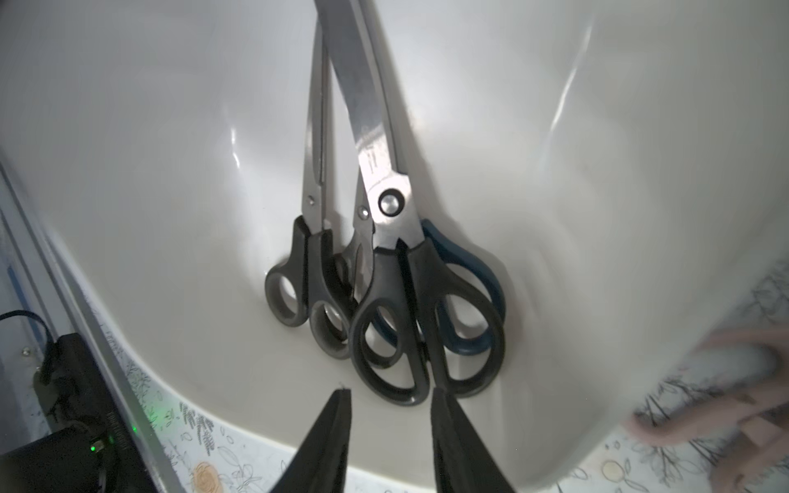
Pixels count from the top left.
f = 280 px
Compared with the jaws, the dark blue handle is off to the right.
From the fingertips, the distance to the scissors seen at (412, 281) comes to 4 cm.
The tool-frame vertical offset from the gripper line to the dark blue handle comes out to 3 cm up.
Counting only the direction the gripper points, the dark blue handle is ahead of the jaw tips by 4 cm.
